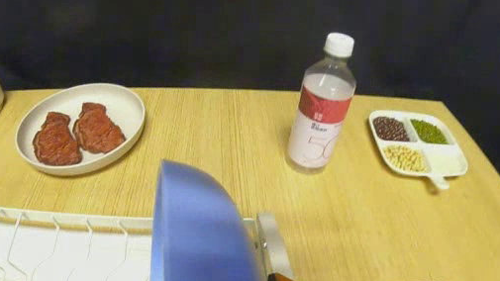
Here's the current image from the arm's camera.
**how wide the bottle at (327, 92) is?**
About 52 mm.

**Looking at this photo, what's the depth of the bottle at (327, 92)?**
311 mm.

